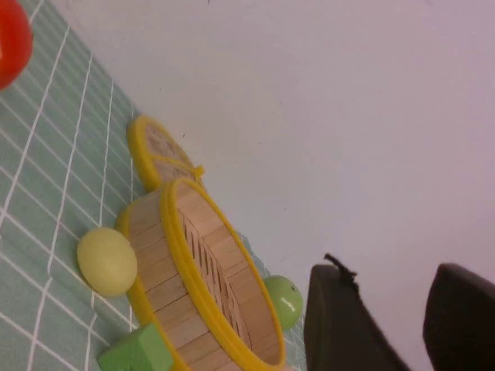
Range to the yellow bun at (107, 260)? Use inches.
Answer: 15.1 in
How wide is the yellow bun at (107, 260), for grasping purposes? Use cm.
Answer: 4.5 cm
